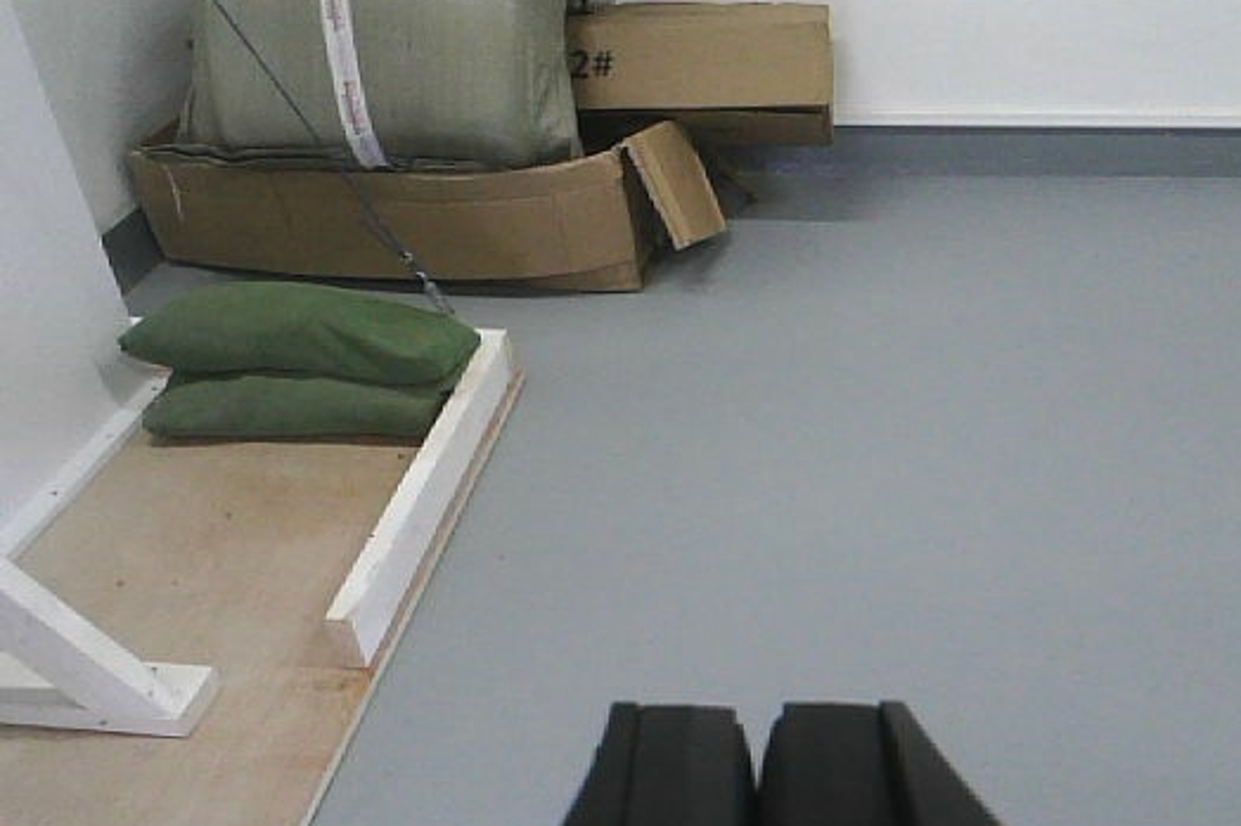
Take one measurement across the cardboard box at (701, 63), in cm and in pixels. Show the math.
True size ≈ 25.3 cm
Edge pixels: (701, 5), (701, 138)
Size in the image = 138 − 5 = 133 px
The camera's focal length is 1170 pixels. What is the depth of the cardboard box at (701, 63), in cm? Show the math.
Depth = focal length × true size ÷ size in the image = 1170 × 25.3 ÷ 133 = 222.6 cm
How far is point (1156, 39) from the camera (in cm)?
233.3
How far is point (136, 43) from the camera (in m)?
2.134
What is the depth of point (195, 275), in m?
2.243
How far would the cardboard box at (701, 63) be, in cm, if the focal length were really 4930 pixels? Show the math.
Depth = focal length × true size ÷ size in the image = 4930 × 25.3 ÷ 133 = 937.8 cm
